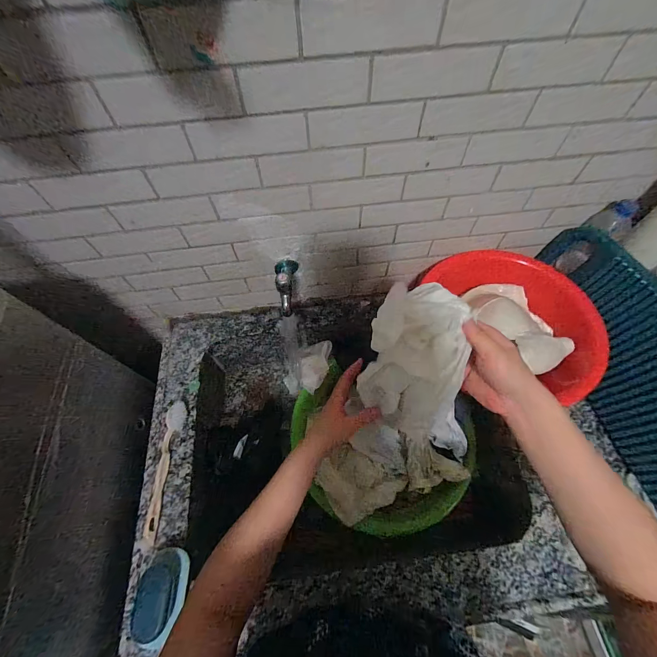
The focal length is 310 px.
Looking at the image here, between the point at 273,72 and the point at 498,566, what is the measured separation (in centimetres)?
74.7

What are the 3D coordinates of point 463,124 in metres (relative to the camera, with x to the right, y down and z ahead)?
(0.182, -0.275, 0.418)

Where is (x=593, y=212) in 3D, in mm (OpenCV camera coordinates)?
(509, -222, 596)

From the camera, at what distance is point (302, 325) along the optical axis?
719mm

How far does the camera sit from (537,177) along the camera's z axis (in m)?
0.508

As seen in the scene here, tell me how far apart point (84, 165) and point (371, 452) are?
0.678 meters

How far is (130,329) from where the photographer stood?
2.464ft

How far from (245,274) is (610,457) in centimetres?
76.5

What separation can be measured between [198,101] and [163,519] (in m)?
0.634

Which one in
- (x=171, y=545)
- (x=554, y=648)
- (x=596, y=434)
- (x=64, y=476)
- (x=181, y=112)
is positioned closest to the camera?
(x=181, y=112)

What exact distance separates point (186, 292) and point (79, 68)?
1.324 feet

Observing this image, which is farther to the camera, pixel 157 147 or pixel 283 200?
pixel 283 200

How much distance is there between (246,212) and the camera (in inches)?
19.47

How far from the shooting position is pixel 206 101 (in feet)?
1.176

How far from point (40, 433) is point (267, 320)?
0.423 metres

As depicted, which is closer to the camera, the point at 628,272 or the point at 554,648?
the point at 628,272

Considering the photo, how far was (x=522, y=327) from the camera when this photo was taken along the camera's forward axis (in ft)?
1.885

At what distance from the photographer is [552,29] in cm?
34.1

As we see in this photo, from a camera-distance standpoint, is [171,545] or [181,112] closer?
[181,112]

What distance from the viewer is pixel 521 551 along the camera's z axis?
19.51 inches

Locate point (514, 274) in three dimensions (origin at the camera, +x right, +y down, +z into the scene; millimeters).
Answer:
(382, -110, 638)

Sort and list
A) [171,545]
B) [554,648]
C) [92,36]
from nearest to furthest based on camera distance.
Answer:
[92,36]
[171,545]
[554,648]

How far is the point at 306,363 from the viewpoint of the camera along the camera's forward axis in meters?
0.725
